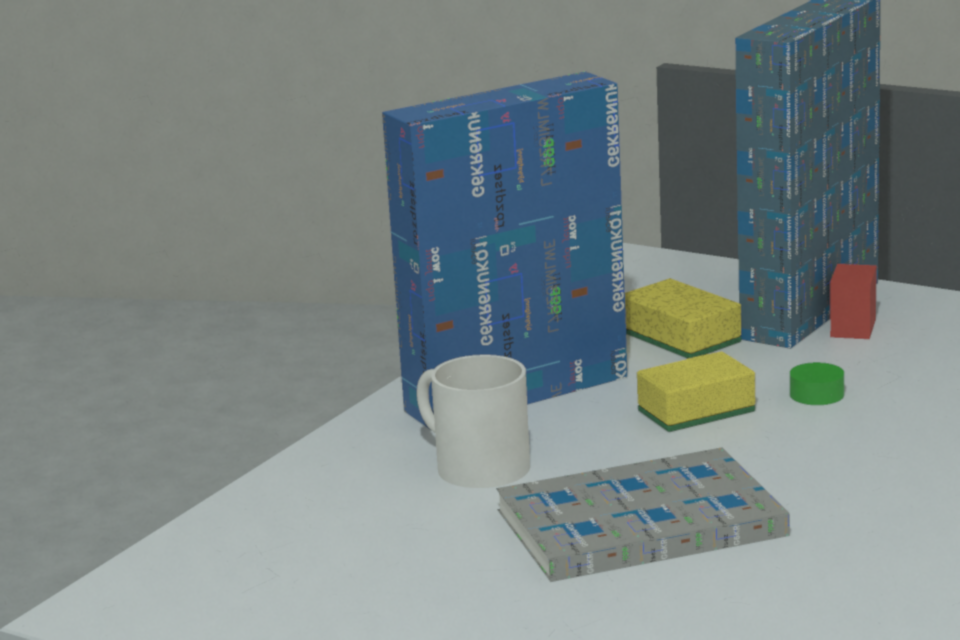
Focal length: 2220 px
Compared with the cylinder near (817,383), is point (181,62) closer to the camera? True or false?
false
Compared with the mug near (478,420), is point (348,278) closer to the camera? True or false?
false
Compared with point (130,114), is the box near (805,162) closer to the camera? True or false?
true
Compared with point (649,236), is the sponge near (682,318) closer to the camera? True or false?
true
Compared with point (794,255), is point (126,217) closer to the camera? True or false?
false
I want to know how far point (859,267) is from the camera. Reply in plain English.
Point (859,267) sits 2.17 m from the camera.
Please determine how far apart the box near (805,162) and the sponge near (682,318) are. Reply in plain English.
A straight line from the box near (805,162) to the sponge near (682,318) would be 0.19 m long.
